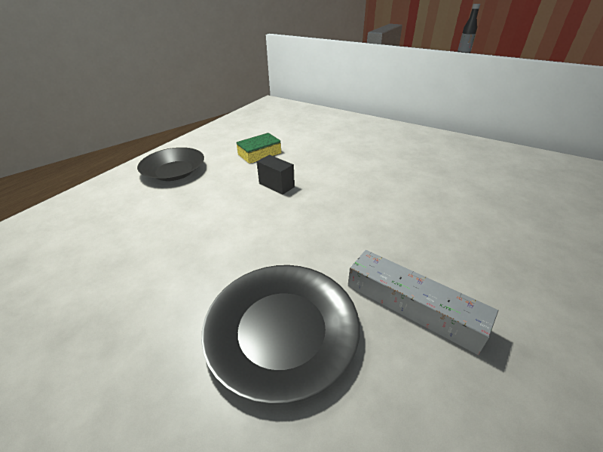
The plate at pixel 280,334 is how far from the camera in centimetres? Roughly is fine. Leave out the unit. 41
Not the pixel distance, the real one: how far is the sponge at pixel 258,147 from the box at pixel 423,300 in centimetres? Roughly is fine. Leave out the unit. 51
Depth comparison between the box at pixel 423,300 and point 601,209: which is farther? point 601,209
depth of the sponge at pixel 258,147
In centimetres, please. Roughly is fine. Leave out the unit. 75
